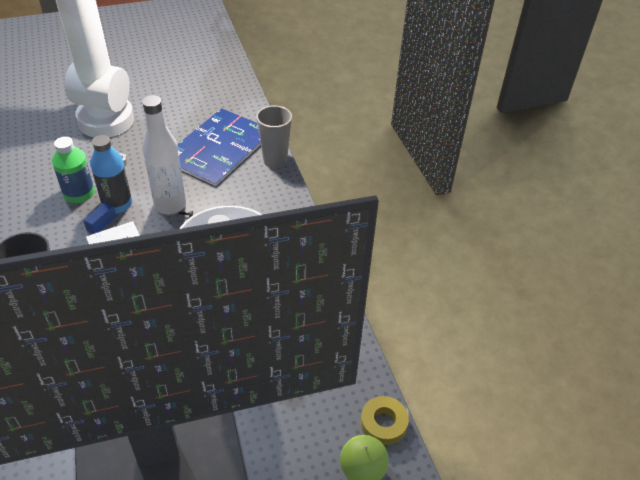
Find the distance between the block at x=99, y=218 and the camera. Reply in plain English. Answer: Its depth is about 1.22 metres.
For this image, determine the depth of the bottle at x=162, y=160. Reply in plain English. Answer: The camera is 1.17 metres from the bottle at x=162, y=160.
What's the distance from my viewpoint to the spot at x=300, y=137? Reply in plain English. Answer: It's 2.87 metres away.
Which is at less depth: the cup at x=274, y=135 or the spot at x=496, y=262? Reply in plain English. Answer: The cup at x=274, y=135 is nearer the lens.
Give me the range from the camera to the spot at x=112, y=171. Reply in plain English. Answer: Roughly 1.20 metres from the viewpoint.
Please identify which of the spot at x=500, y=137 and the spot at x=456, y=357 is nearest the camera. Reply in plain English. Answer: The spot at x=456, y=357.
